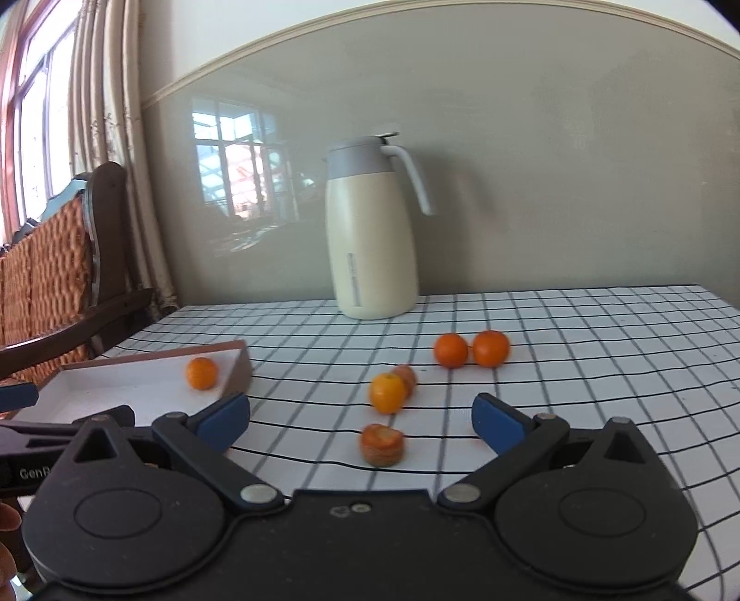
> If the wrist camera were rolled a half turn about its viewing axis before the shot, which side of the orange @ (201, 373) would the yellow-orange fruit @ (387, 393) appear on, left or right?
Left.
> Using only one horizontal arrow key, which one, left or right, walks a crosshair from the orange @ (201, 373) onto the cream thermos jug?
Right.
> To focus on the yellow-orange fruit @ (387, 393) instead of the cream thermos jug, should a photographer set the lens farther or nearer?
Nearer.
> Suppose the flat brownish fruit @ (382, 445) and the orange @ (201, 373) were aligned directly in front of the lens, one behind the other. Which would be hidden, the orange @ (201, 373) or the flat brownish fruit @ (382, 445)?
The orange.
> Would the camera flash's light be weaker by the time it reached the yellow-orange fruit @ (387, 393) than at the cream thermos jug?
No.
